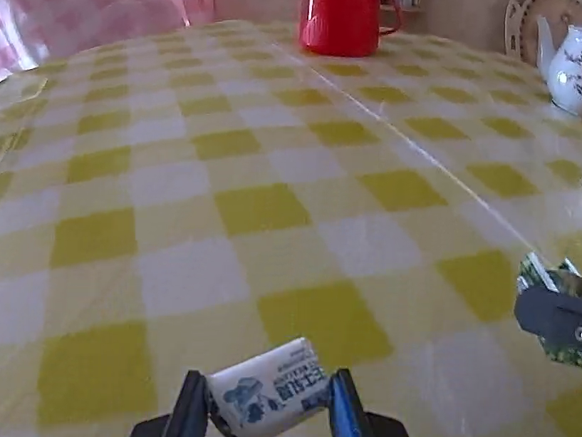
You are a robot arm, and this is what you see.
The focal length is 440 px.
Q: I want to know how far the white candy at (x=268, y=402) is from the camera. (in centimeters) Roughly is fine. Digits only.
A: 12
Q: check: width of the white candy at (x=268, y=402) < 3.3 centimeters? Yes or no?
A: Yes.
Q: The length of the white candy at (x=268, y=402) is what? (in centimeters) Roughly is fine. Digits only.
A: 3
